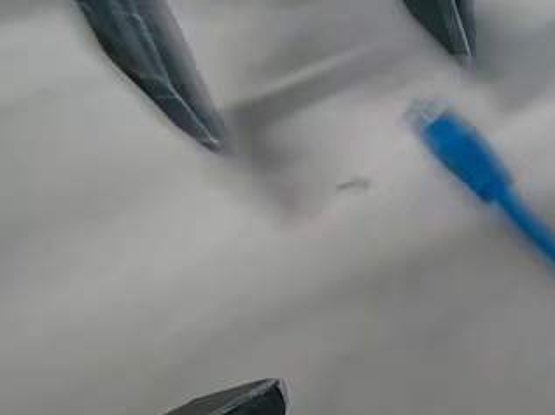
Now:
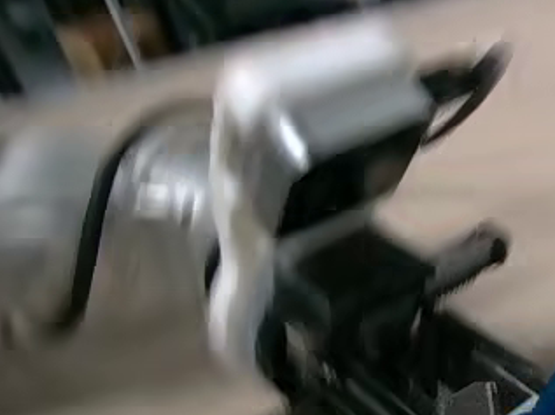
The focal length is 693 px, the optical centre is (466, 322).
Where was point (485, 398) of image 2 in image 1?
on the gripper
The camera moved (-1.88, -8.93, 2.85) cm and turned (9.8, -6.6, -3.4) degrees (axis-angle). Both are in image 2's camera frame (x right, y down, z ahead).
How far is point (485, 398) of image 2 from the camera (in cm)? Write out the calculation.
Match in image 1: it moves with the camera, so can't triangulate
Estimated depth ~ 8.7 cm
